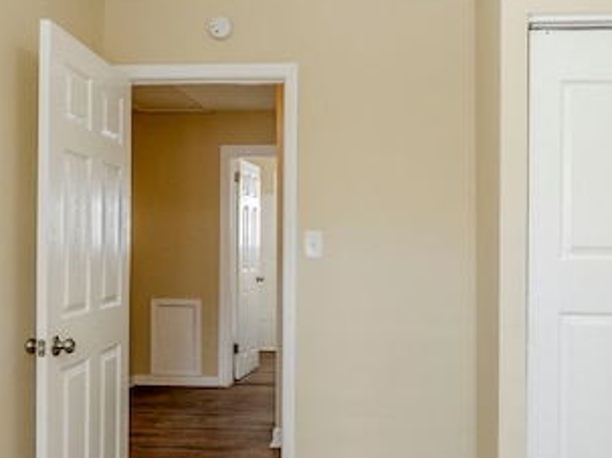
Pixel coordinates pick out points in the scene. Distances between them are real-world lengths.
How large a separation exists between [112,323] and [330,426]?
105 cm

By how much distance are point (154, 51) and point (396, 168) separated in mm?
1249

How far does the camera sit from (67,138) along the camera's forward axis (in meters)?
2.42

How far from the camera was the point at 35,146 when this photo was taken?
2533 mm

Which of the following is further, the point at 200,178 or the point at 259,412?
the point at 200,178

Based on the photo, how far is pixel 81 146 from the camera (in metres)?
2.53

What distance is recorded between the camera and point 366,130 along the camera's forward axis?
289 centimetres

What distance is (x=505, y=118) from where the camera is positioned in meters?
2.07

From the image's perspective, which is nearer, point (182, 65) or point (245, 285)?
point (182, 65)

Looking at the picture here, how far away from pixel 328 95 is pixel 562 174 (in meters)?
1.24

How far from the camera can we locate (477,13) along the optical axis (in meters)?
2.74

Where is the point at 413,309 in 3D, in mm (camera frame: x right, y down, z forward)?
(497, 372, 2828)

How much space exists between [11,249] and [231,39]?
1332mm

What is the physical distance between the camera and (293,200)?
2.92 m

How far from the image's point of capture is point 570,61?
2.05 metres

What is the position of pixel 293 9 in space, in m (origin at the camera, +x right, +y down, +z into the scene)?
(-0.04, -1.00, 2.96)

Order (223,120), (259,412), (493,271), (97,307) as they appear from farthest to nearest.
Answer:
(223,120), (259,412), (97,307), (493,271)

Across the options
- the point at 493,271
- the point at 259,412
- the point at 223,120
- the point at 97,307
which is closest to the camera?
the point at 493,271

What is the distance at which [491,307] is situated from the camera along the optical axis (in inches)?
89.5

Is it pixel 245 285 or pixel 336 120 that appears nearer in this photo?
pixel 336 120

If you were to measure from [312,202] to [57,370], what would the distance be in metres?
1.24

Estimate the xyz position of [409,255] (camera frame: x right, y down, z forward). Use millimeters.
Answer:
(479, 123, 2839)

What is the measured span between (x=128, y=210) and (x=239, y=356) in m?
3.15
